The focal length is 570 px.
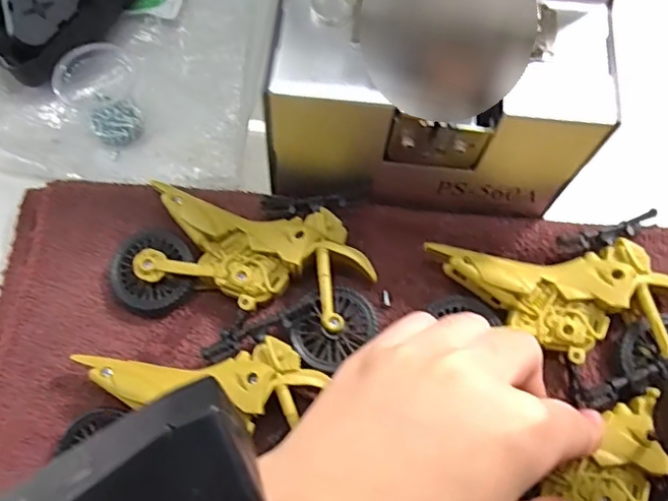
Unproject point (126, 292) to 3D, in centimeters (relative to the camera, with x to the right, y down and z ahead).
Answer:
(-9.2, 1.9, 24.7)

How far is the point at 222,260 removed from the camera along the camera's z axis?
246mm

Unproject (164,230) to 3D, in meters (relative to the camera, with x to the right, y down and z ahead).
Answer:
(-0.077, -0.009, 0.257)

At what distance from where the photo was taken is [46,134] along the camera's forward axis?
0.945 ft

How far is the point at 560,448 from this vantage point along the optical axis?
166 mm

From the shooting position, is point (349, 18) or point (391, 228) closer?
point (349, 18)

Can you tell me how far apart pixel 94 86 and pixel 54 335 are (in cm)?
12.6

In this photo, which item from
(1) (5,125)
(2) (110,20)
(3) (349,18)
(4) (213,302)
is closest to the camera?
(3) (349,18)

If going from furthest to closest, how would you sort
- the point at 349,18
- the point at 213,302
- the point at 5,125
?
the point at 5,125, the point at 213,302, the point at 349,18

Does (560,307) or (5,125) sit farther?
(5,125)

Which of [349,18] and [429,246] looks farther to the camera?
[429,246]

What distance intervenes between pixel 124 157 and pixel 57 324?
0.308ft

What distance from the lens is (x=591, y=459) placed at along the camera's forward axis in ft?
0.722

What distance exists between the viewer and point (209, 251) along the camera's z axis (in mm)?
248

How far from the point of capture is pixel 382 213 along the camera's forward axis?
0.862ft

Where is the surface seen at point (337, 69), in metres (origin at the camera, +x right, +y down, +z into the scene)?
(0.001, -0.066, 0.217)

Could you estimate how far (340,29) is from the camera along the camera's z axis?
0.731ft

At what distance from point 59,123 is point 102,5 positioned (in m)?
0.067

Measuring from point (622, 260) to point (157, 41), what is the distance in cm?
25.5

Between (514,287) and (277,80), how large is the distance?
12.5cm

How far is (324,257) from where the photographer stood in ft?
0.802

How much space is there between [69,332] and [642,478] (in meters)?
0.239

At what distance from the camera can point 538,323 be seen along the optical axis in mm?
242
